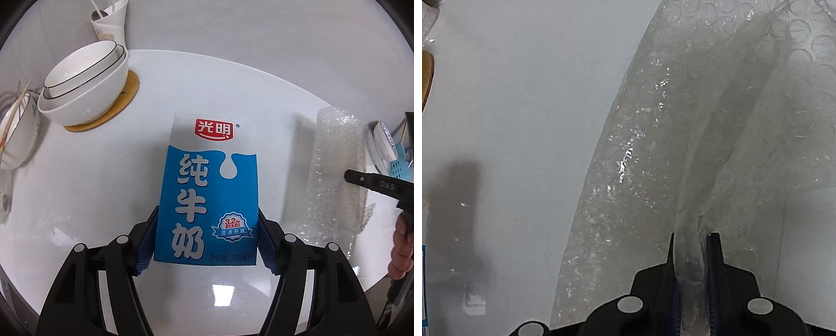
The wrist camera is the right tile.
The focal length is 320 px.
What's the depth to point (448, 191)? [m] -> Its depth is about 0.282 metres.
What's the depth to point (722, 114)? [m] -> Its depth is about 0.128 metres.
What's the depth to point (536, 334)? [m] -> Its depth is about 0.069 metres.
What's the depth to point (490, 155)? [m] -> Its depth is about 0.271 metres.
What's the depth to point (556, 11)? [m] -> Its depth is about 0.298 metres.
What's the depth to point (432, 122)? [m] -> Its depth is about 0.327 metres.
